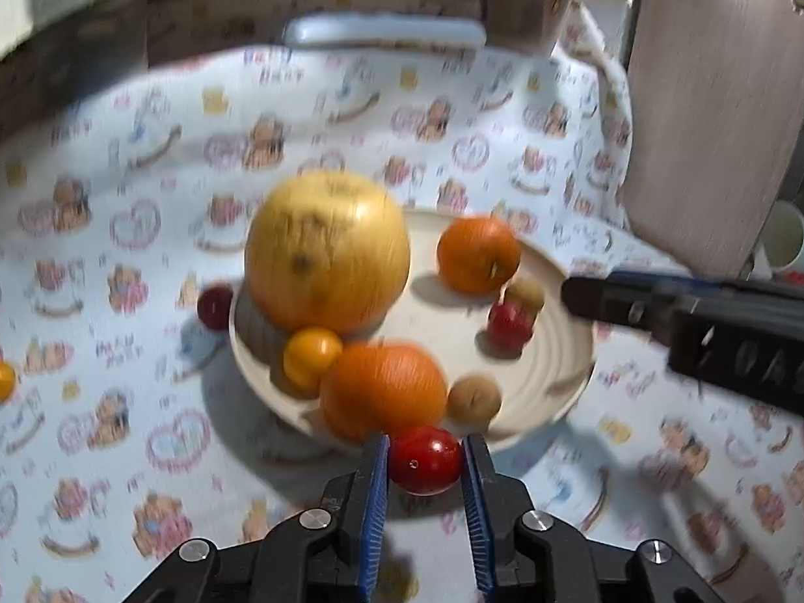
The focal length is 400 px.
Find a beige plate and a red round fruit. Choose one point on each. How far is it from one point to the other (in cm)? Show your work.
Beige plate: pixel (546, 380), depth ≈ 20.0 cm
Red round fruit: pixel (423, 462), depth ≈ 10.9 cm
Gap in the image plane ≈ 6.6 cm
Depth gap = 20.0 - 10.9 = 9.1 cm
Total distance = sqrt(gap in the image plane^2 + depth gap^2) = sqrt(6.6^2 + 9.1^2) = 11.2 cm
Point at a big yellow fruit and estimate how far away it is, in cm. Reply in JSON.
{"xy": [326, 251], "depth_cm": 16.5}
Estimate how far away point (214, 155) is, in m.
0.203
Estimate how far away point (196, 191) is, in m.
0.211
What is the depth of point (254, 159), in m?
0.221
